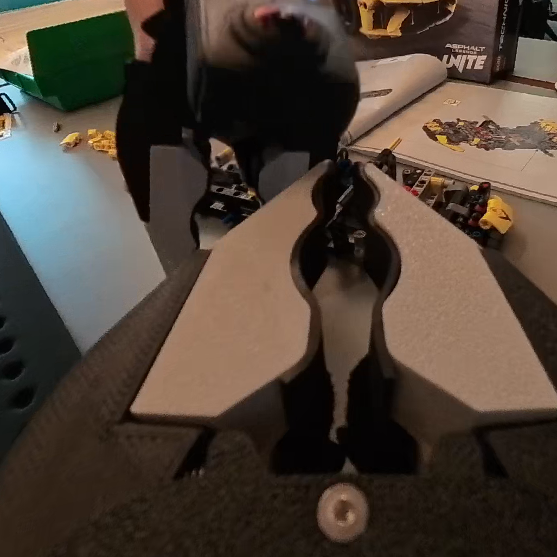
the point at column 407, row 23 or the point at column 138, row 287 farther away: The point at column 407, row 23
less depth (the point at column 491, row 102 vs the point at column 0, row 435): The point at column 0, row 435
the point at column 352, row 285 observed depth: 10.5 inches
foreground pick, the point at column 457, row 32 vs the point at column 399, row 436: The point at column 399, row 436
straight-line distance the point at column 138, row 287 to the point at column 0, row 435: 4.3 inches
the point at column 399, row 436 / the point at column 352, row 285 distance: 3.8 inches
